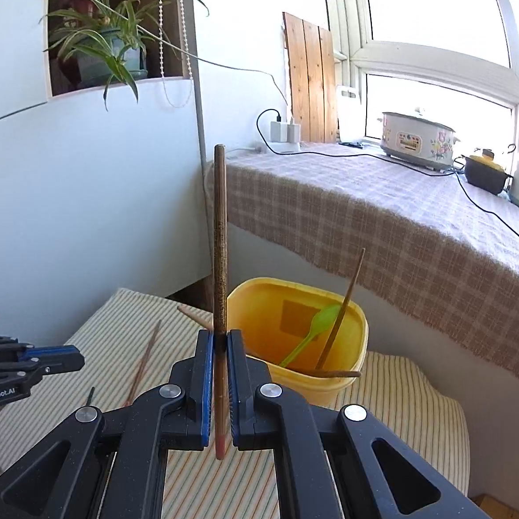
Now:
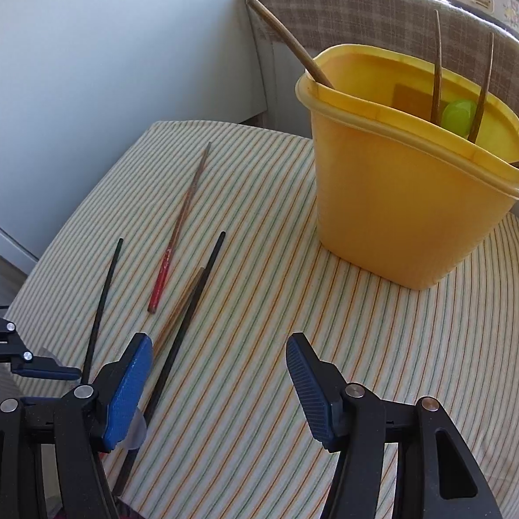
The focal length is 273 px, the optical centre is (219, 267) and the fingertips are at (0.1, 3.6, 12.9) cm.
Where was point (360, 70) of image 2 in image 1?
[260, 294]
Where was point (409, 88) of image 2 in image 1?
[294, 302]
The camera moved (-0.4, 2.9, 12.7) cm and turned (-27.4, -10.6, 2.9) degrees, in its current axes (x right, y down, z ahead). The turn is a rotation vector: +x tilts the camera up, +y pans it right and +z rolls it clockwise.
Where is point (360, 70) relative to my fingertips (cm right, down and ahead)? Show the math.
Match in image 1: (260, 294)
Lens distortion: too large to triangulate
Depth by eye ~ 13.4 cm
Right of the camera ~ 9.9 cm
Down from the camera ~ -13.8 cm
Offset = (right, down, depth) - fingertips = (9.9, -13.8, 13.4) - (0.1, 3.6, 12.9) = (9.8, -17.4, 0.5) cm
Would the fingertips close on that exact spot? no
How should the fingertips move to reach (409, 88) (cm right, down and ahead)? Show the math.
Match in image 1: (294, 302)
Lens distortion: too large to triangulate
Depth by eye ~ 12.7 cm
Right of the camera ~ 13.7 cm
Down from the camera ~ -12.9 cm
Offset = (right, down, depth) - fingertips = (13.7, -12.9, 12.7) - (0.1, 3.6, 12.9) = (13.6, -16.5, -0.2) cm
Would the fingertips close on that exact spot? no
